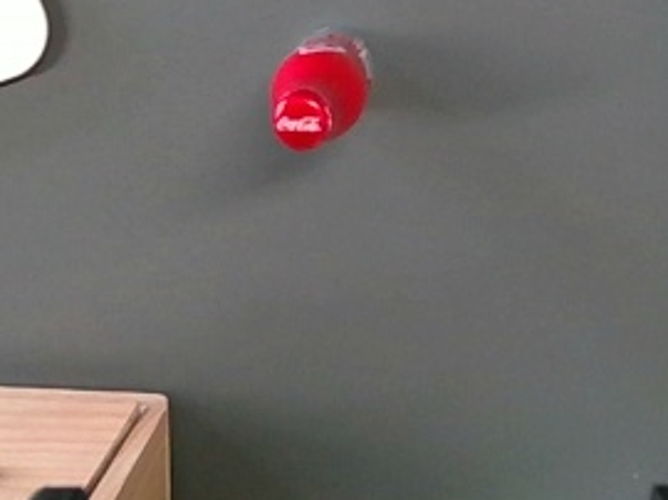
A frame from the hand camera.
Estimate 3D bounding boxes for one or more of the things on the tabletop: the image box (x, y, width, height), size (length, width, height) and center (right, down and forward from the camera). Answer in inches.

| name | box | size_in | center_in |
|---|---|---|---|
| red coca-cola bottle | [270, 32, 101, 119] | [1.9, 1.7, 5.5] | [-0.2, -3.8, 21.6] |

